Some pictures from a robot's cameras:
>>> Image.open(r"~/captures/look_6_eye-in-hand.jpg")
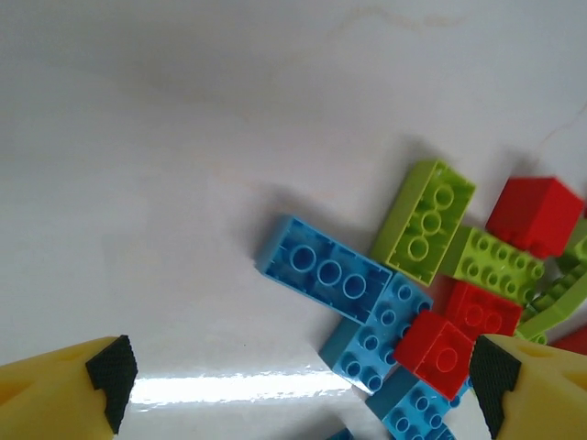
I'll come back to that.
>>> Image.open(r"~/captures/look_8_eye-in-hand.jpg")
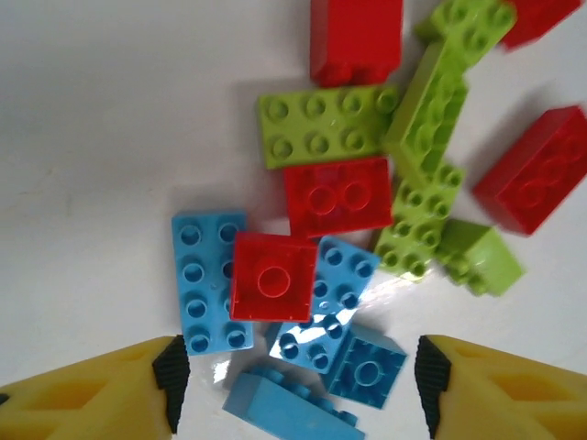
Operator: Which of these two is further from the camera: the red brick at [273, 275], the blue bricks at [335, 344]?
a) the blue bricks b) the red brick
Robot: a)
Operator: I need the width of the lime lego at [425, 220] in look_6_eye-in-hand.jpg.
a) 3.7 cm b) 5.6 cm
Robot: a)
